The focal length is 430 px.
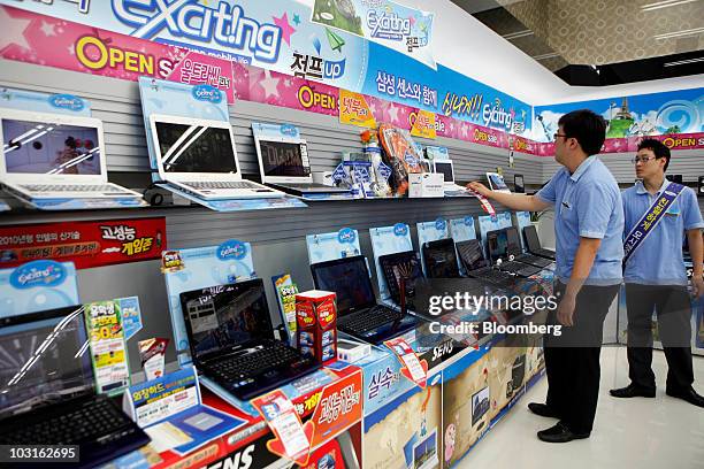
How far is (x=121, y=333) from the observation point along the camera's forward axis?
4.40 feet

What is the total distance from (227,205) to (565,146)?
6.73 feet

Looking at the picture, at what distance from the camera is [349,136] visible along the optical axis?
2.58 m

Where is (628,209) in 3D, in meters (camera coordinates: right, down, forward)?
(2.12, -0.19, 3.32)

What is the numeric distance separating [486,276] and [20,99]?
282 centimetres

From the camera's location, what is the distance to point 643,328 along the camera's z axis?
3396 mm

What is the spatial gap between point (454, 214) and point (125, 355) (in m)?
2.92

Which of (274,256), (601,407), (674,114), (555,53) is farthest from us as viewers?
(674,114)

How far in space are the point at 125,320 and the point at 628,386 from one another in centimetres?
367

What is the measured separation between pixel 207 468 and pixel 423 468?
1.33 meters

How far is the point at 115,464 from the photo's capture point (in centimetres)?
104

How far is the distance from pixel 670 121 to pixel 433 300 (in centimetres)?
519

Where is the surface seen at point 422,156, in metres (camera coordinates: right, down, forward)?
(0.50, -0.54, 3.04)

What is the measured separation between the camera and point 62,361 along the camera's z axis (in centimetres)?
123

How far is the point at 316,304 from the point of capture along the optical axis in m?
1.64

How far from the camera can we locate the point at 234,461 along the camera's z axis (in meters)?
1.25

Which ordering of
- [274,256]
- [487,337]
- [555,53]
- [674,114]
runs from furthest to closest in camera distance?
[674,114] → [555,53] → [487,337] → [274,256]

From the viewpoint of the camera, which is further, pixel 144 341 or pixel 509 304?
pixel 509 304

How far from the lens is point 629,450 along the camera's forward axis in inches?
105

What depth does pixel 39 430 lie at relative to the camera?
1079mm

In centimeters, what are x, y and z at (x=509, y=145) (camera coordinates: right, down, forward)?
(168, -95, 464)

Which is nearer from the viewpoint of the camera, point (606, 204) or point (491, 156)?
point (606, 204)

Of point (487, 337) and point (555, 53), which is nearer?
point (487, 337)
